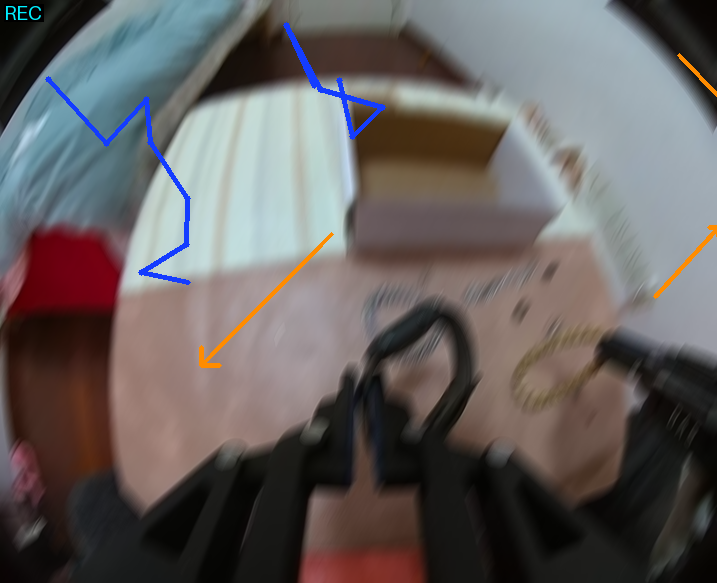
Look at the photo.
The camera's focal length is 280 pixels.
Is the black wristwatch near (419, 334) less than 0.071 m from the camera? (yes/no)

No.

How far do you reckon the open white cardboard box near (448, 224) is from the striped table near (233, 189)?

About 0.217 m.

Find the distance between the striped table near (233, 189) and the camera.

About 0.250 m.

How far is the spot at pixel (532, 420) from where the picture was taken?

About 0.194 m.

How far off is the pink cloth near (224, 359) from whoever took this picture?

About 0.199 m.

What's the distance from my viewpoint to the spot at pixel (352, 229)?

About 0.200 m.

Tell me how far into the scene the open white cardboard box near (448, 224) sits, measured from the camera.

About 0.201 m.

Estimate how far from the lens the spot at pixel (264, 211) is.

About 0.242 m.

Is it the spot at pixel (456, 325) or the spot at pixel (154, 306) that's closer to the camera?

The spot at pixel (456, 325).

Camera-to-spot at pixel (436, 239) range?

About 0.223 m.

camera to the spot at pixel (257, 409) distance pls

About 0.189 m.

